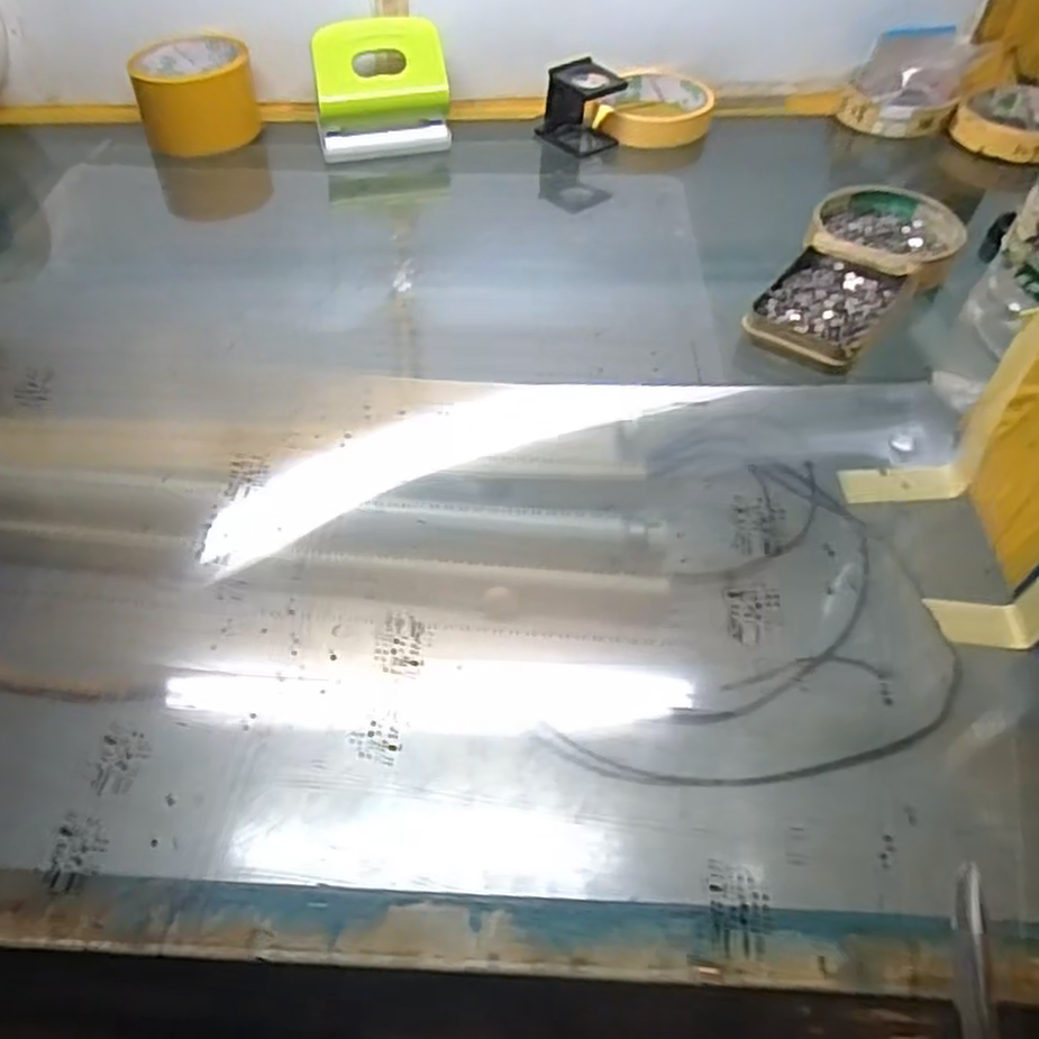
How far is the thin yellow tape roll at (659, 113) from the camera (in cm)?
61.7
